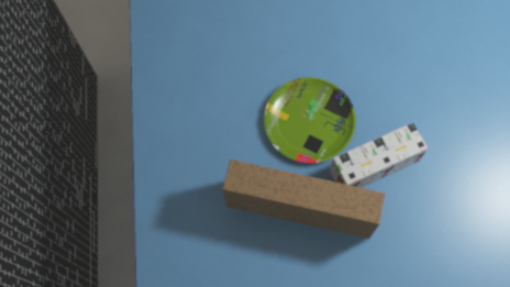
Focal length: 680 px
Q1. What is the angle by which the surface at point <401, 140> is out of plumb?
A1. 90°

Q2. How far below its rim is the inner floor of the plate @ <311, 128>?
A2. 11 mm

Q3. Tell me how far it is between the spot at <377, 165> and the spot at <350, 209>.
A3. 103 mm

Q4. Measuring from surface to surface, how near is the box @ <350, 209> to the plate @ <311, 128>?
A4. 49 mm

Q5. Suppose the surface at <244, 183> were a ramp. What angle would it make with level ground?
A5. 0°

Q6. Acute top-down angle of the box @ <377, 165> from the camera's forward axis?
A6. 69°

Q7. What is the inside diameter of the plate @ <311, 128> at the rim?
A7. 147 mm

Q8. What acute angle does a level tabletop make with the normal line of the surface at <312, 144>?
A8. 90°

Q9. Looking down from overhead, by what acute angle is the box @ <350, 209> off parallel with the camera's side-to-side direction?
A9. 13°

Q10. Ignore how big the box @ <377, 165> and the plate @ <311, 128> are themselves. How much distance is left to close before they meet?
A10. 14 mm

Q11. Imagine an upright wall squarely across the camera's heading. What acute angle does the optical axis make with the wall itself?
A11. 19°

